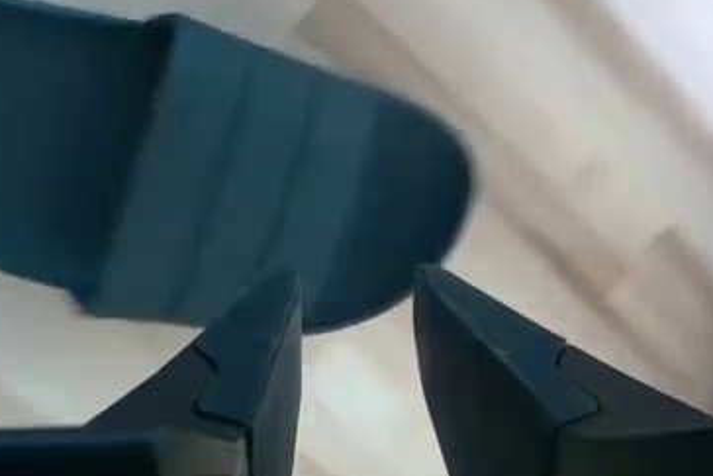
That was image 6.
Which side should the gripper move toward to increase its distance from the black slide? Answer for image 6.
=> Right
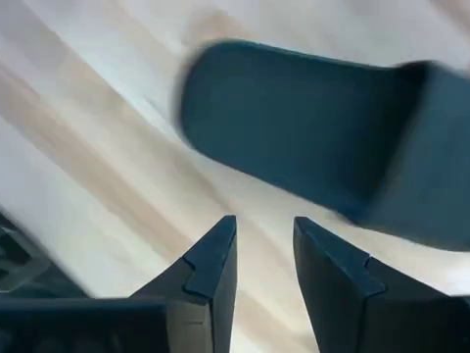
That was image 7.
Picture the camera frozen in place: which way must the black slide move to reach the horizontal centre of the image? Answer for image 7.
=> Left
